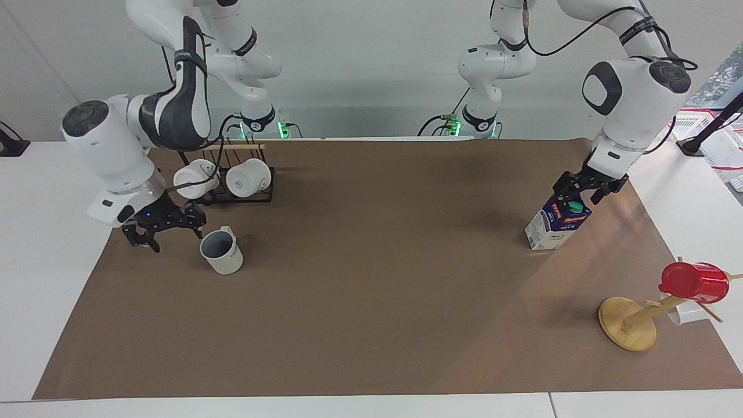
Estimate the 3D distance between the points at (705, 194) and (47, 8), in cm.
250.1
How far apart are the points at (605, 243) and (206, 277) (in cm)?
111.2
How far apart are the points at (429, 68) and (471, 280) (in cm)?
117.4
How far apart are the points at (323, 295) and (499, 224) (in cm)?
54.8
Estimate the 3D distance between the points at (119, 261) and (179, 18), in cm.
65.7
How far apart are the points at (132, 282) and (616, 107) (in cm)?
116.8
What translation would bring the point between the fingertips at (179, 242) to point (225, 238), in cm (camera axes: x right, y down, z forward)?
5.5, 0.1, 12.0
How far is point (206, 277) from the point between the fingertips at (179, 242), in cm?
16.7
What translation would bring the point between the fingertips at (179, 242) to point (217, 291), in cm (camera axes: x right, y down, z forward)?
3.9, 13.7, 10.7
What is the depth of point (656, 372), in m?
0.825
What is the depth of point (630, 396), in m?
0.793
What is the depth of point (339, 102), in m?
1.860
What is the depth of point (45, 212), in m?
1.042
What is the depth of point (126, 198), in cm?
62.0
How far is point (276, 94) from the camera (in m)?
1.818
